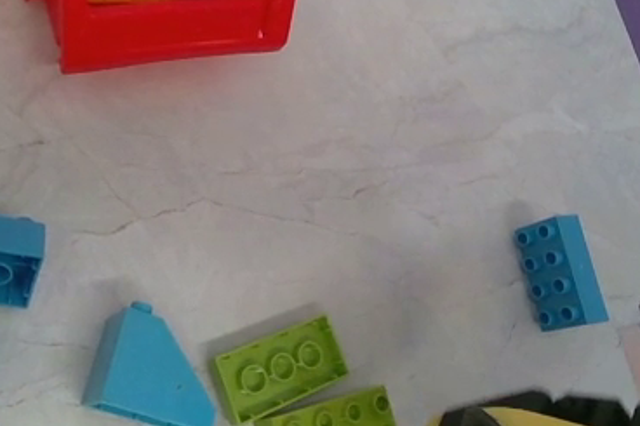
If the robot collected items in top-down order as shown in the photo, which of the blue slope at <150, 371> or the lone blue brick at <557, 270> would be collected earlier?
the lone blue brick

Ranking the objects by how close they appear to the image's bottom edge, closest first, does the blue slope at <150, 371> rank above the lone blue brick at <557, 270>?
yes

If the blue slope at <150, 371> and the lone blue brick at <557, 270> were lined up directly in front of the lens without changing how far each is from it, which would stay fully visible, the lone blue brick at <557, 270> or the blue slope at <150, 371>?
the blue slope

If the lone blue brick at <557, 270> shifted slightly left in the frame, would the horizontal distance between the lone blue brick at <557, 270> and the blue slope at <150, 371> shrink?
yes

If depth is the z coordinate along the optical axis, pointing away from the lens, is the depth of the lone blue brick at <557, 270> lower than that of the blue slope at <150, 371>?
no

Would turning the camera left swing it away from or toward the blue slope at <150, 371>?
toward

